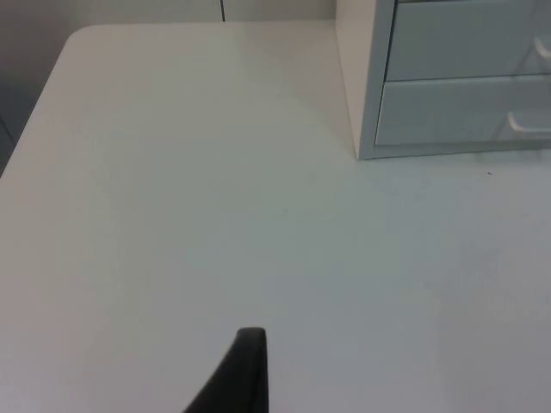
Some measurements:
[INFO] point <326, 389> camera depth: 16 inches
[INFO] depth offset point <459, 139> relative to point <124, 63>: -6 inches
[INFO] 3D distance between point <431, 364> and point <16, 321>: 13 inches
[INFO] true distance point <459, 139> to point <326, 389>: 11 inches
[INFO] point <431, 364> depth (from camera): 16 inches
